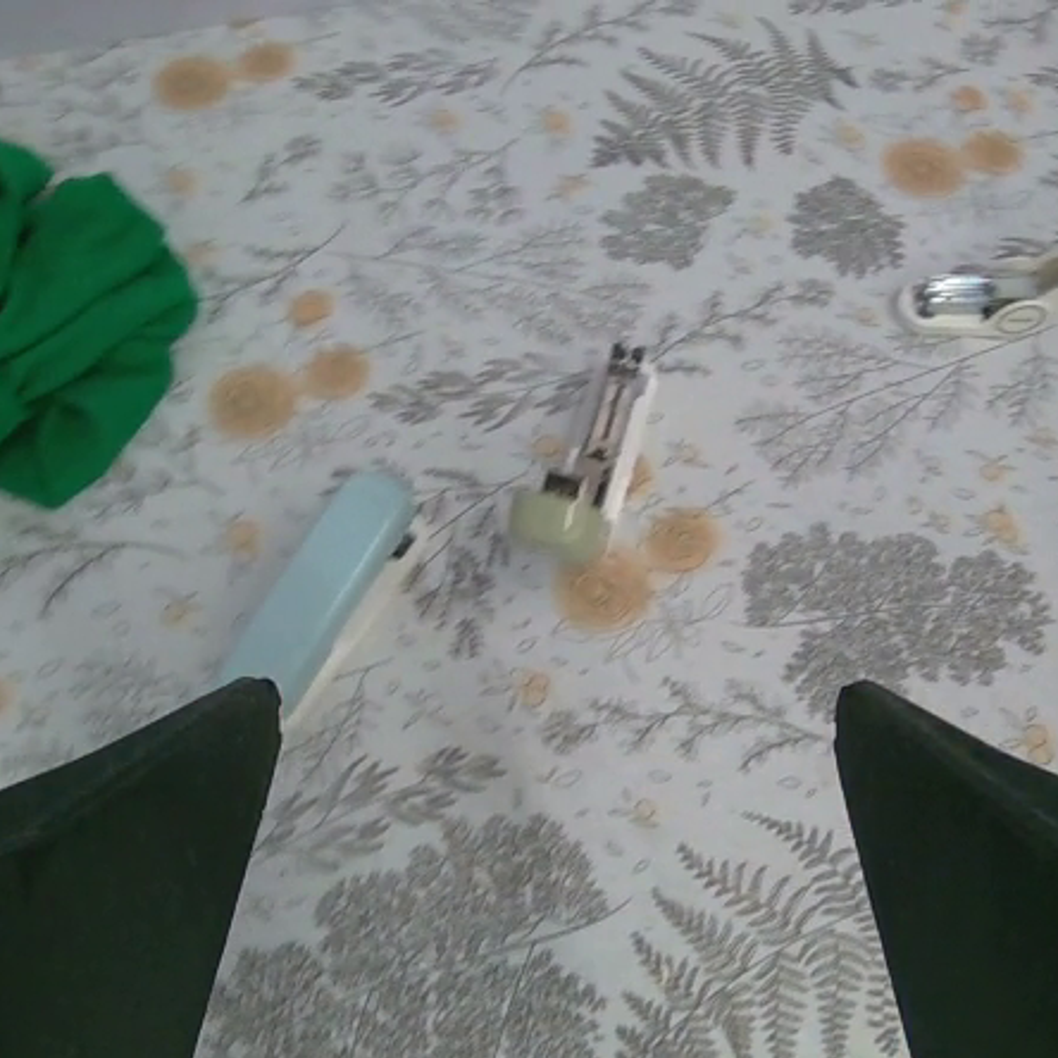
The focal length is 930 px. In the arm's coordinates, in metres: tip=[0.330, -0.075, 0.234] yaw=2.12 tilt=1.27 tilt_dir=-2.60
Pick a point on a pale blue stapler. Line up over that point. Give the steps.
Pale blue stapler: at (361, 554)
Spot straight below the gripper: (549, 856)
Gap right in the image ~ -0.074 m
Gap up in the image ~ 0.106 m
Image right, in the arm's axes = (cos(yaw), sin(yaw)) = (cos(2.12), sin(2.12)) = (-0.522, 0.853)
Image up, in the arm's axes = (-sin(yaw), cos(yaw)) = (-0.853, -0.522)
Move = gap right * image right + gap up * image up = -0.074 * (-0.522, 0.853) + 0.106 * (-0.853, -0.522) = (-0.052, -0.118) m
New position = tip + move = (0.330, -0.075) + (-0.052, -0.118) = (0.278, -0.193) m
Distance to move = sqrt((-0.052)**2 + (-0.118)**2) = 0.129 m
Already lined up (within 0.02 m)? 0.129 >= 0.02, so no
